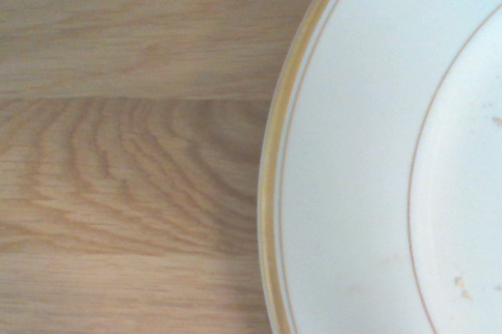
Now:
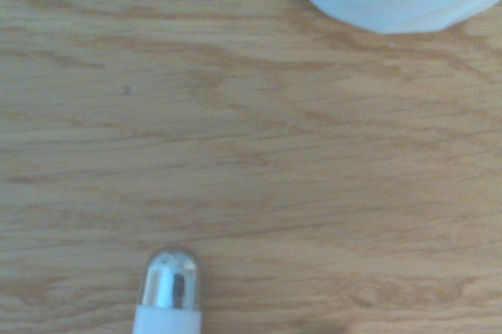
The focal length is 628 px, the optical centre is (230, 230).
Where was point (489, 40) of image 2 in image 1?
out of view
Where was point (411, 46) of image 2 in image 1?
out of view
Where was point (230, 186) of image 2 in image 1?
out of view
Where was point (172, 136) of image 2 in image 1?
out of view
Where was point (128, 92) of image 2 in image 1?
out of view
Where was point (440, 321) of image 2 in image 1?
out of view
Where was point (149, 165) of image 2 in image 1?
out of view
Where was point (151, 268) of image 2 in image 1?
out of view
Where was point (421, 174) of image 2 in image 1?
out of view
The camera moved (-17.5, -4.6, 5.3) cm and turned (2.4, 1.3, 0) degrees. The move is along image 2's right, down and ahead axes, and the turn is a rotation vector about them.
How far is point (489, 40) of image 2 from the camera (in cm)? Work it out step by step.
In image 1: out of view, so can't triangulate
Estimated depth ~ 15.8 cm
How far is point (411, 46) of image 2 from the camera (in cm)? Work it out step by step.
In image 1: out of view, so can't triangulate
Estimated depth ~ 15.7 cm
